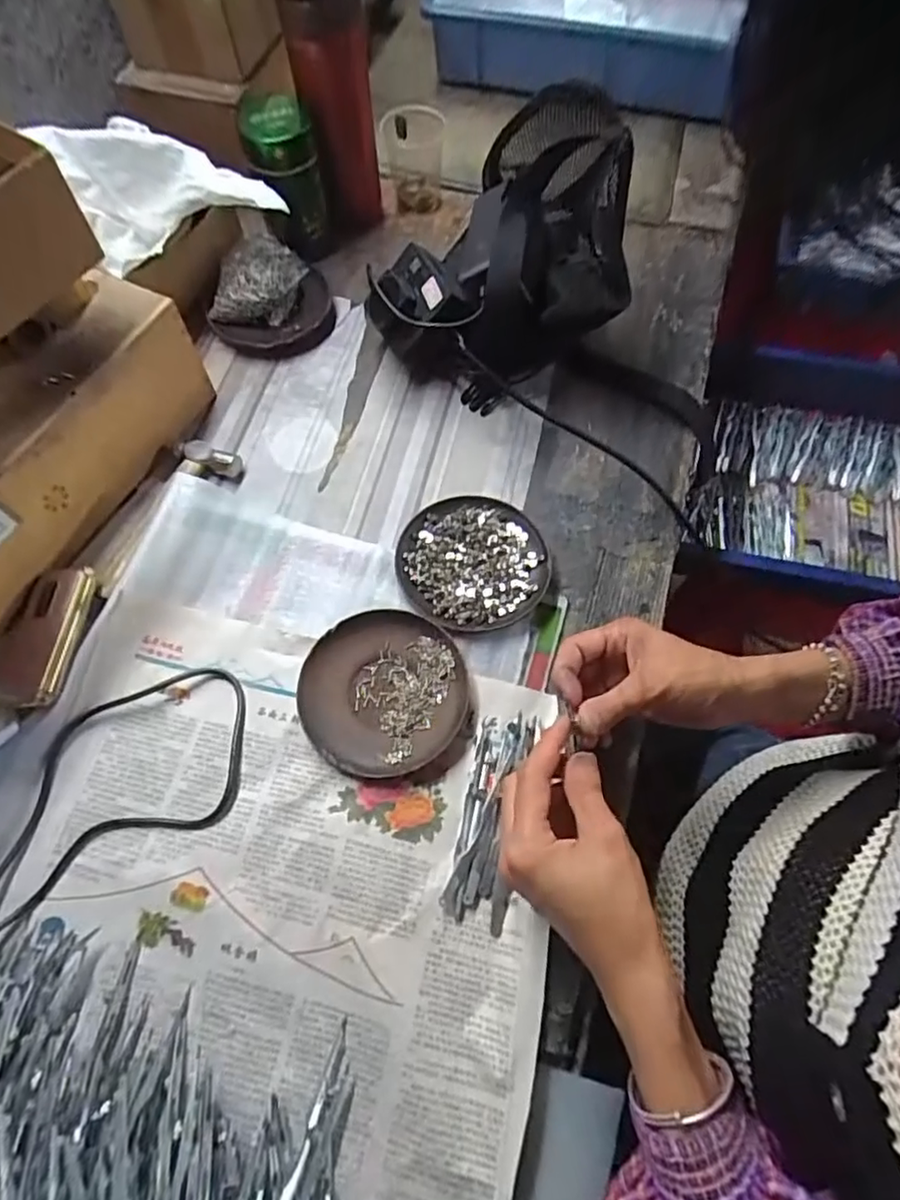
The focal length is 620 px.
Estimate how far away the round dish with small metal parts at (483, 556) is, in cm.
48.6
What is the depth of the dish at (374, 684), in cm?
44.2
